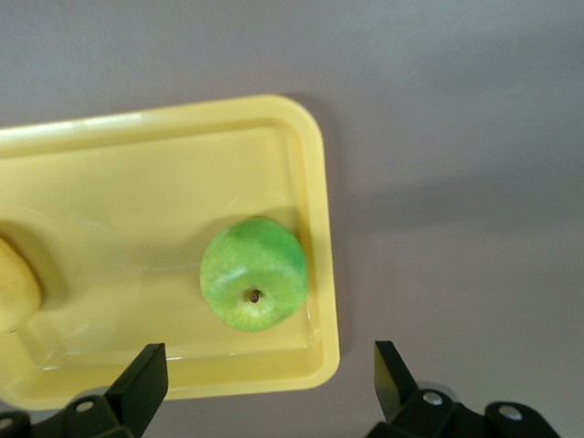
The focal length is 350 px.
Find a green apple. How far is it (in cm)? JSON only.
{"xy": [254, 280], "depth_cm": 23.3}
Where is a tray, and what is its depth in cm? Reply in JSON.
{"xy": [116, 201], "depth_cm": 28.4}
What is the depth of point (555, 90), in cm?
25.3
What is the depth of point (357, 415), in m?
0.389
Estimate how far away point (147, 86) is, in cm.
25.2
